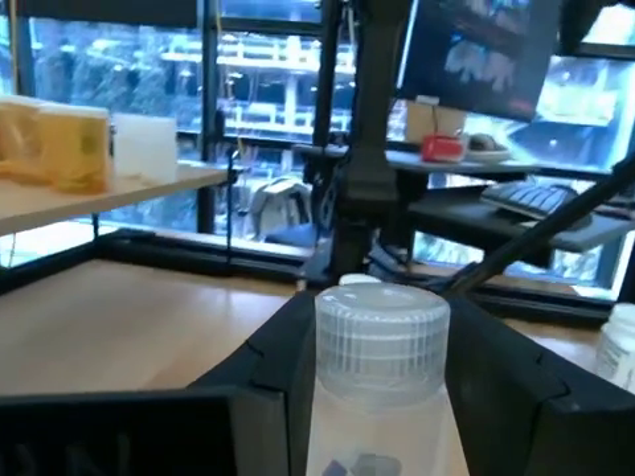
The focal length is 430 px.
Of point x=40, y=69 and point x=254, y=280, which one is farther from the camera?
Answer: Point x=40, y=69.
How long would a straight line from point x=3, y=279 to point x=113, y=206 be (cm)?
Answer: 24.8 cm.
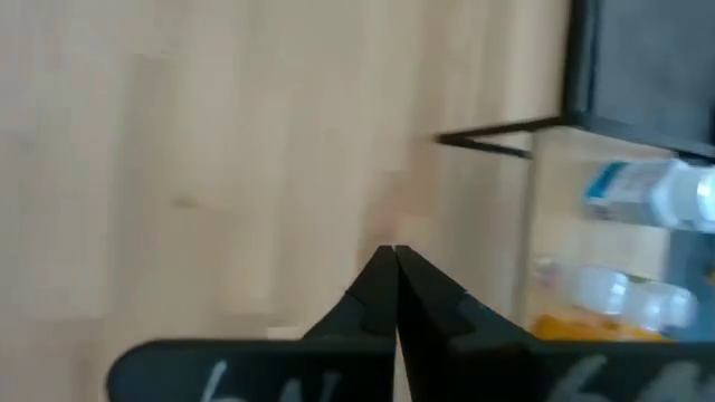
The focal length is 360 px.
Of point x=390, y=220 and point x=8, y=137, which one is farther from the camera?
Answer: Point x=390, y=220.
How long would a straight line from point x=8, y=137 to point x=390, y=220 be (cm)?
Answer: 34.4 cm.
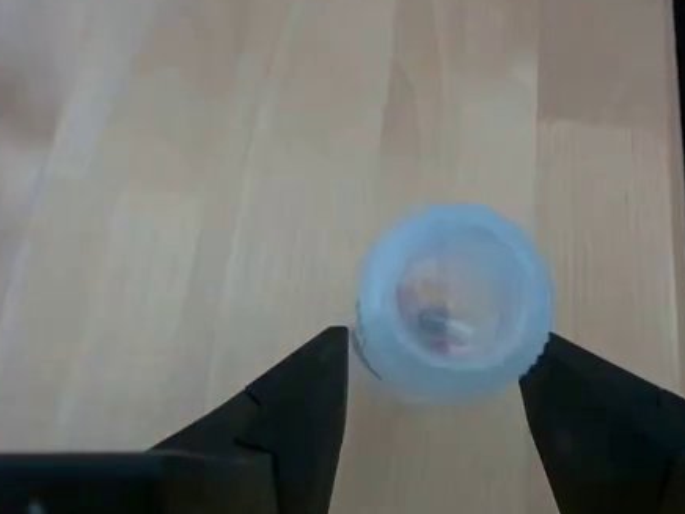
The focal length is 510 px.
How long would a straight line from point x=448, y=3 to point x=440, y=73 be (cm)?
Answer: 2.7 cm.
